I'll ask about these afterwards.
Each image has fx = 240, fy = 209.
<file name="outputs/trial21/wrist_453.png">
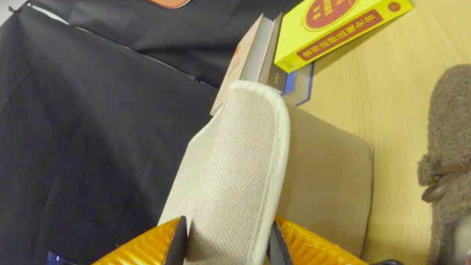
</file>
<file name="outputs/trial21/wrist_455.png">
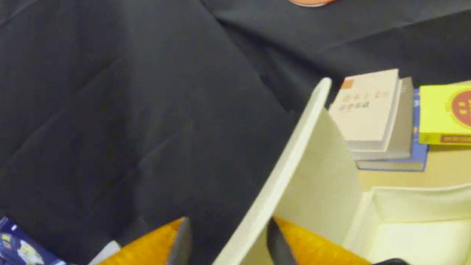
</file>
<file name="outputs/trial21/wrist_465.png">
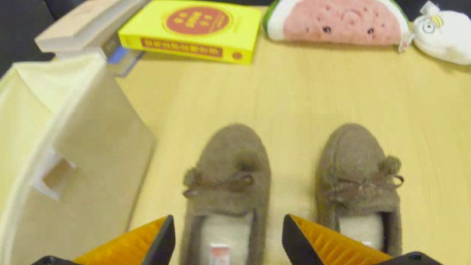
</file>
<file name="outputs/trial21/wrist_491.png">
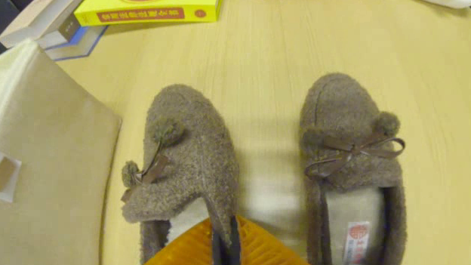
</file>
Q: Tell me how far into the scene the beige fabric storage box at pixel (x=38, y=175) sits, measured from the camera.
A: about 6.2 inches
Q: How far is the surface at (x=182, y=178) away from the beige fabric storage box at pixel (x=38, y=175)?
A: about 5.5 inches
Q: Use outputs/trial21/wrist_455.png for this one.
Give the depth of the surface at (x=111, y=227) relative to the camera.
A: about 30.1 inches
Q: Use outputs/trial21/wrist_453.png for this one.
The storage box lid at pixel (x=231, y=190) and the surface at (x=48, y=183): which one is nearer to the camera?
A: the storage box lid at pixel (x=231, y=190)
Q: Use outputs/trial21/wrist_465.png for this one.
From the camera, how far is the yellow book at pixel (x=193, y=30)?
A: about 16.5 inches
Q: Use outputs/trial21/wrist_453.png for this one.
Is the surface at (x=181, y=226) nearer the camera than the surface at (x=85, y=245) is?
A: yes
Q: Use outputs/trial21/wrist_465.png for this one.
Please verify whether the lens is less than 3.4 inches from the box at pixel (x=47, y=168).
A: no
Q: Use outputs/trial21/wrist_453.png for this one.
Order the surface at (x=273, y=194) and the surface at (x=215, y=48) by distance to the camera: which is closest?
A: the surface at (x=273, y=194)
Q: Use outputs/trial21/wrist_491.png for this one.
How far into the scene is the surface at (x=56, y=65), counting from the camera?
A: about 6.8 inches
